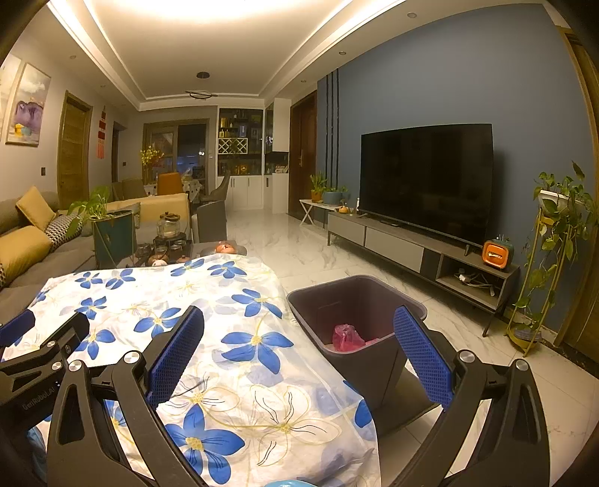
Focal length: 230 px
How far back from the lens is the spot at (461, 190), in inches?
51.7 in
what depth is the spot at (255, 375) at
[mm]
247 mm
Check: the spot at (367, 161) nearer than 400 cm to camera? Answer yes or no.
yes
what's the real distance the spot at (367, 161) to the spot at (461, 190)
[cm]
110.4 cm
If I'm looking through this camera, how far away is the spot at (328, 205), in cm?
274.3 cm
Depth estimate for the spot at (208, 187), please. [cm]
461.3 cm
